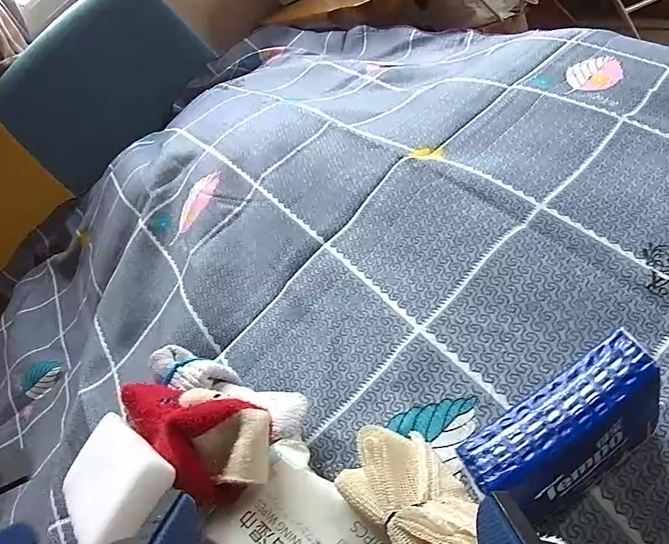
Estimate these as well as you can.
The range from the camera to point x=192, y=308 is 0.33 m.
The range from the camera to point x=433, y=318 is 0.23 m.
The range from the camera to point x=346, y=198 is 0.33 m.
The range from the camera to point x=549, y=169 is 0.26 m.
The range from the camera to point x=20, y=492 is 0.35 m.
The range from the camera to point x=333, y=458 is 0.21 m.
